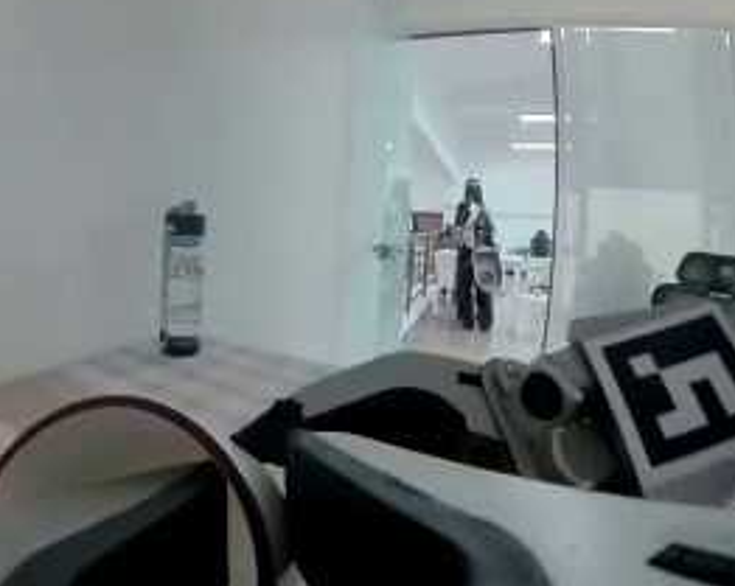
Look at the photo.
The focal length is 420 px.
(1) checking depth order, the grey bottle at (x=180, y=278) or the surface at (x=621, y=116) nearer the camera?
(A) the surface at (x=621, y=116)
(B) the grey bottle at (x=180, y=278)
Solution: (B)
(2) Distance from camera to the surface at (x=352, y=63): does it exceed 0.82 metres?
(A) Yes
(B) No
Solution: (A)
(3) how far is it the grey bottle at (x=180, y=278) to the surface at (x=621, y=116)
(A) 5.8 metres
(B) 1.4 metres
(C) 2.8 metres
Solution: (C)
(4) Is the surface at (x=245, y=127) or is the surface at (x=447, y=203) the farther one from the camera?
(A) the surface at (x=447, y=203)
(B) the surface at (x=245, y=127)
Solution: (A)
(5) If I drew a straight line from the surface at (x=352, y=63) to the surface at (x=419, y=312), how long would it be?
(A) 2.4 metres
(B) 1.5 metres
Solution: (A)
